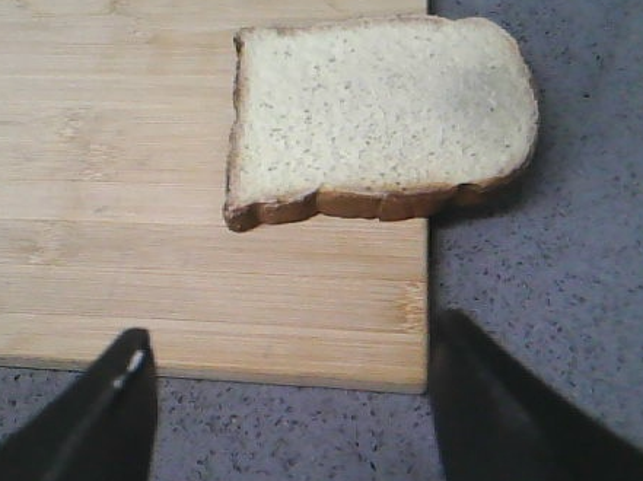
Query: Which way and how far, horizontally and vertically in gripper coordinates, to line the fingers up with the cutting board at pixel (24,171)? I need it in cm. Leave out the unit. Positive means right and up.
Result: [-13.1, -4.9]
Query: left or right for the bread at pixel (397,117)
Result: right
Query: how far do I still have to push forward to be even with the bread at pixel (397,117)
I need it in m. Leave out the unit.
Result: 0.212
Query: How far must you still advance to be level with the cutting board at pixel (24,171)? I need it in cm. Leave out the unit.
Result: 23.0
